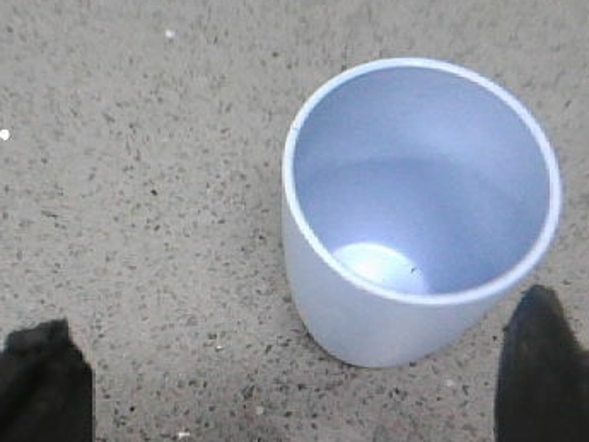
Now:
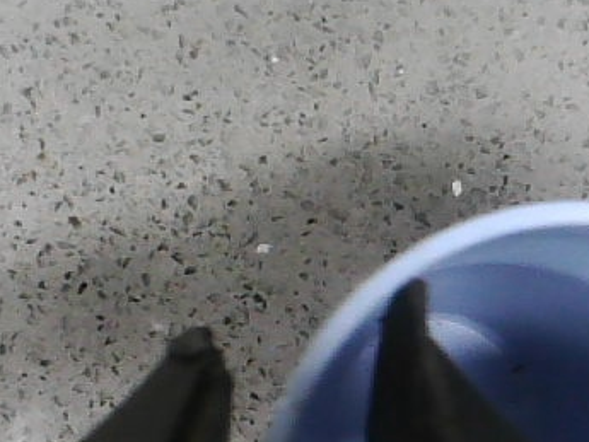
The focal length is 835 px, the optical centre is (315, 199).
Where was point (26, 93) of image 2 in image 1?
[130, 127]
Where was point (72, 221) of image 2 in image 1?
[153, 193]
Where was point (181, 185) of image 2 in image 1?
[218, 176]
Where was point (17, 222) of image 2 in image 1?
[121, 193]
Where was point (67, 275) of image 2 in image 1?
[148, 223]
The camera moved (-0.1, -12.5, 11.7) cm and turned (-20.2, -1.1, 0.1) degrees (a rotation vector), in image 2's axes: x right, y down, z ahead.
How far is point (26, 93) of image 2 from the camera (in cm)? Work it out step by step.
In image 1: (130, 127)
Lens distortion: small
Without the rotation = (130, 127) rotated by (20.2, 1.1, -0.1) degrees = (129, -191)
Disparity in y = -191 − 93 = -284 px
Pixels from centre = -191 − 199 = -390 px
Depth = (focal length × move down − pixels from centre × move ahead) / disparity = (835 × (-12.5) − (-390) × 11.7) / (-284) = (-10437.5 − (-4563)) / (-284) = -5874.5 / (-284) = 20.7 cm
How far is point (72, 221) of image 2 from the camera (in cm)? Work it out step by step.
In image 1: (153, 193)
Lens distortion: small
Without the rotation = (153, 193) rotated by (20.2, 1.1, -0.1) degrees = (159, -114)
Disparity in y = -114 − 221 = -335 px
Pixels from centre = -114 − 199 = -313 px
Depth = (focal length × move down − pixels from centre × move ahead) / disparity = (835 × (-12.5) − (-313) × 11.7) / (-335) = (-10437.5 − (-3662.1)) / (-335) = -6775.4 / (-335) = 20.2 cm
